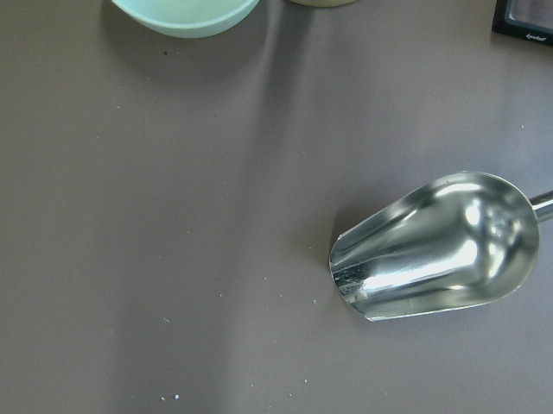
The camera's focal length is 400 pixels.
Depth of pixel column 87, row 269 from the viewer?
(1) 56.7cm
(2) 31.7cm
(2) 31.7cm
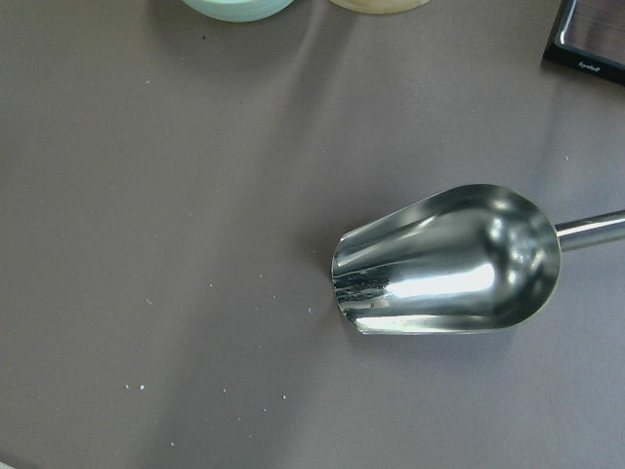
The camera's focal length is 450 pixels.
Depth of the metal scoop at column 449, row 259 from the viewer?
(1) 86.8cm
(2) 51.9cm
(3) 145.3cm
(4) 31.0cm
(4) 31.0cm
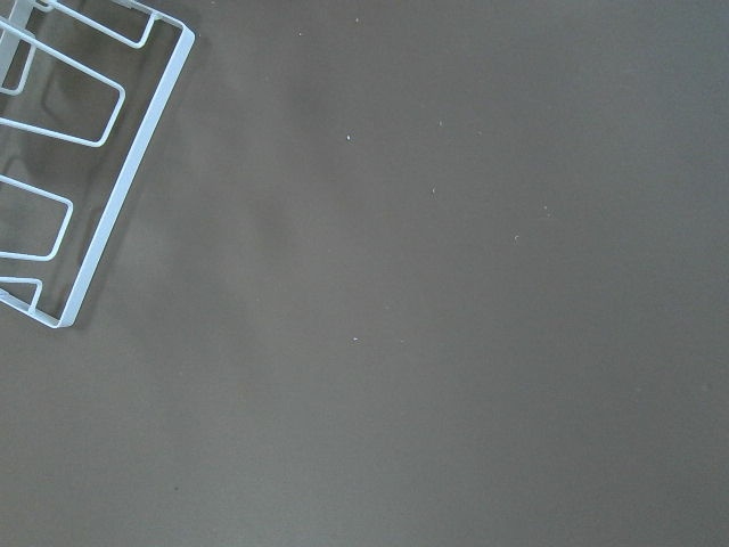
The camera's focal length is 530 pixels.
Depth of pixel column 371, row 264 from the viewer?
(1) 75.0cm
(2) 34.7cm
(2) 34.7cm
